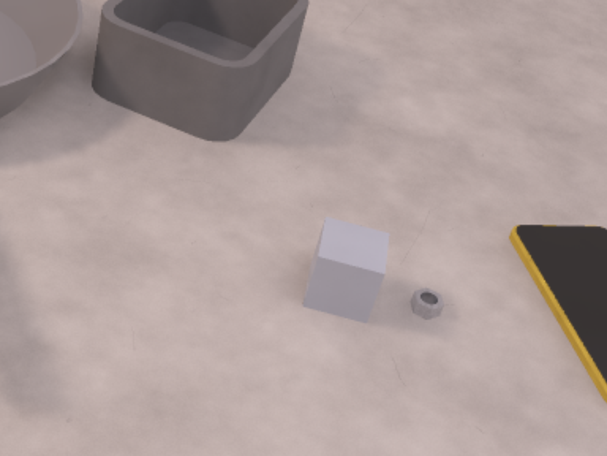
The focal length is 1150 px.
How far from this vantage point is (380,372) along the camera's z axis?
0.613 meters

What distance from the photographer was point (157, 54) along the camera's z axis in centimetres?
72.2

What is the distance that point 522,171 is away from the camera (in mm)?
803

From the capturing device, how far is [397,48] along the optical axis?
0.903m

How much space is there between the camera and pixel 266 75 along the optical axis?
764 millimetres

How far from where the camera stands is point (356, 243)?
0.635 meters

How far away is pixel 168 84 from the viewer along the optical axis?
2.399 feet
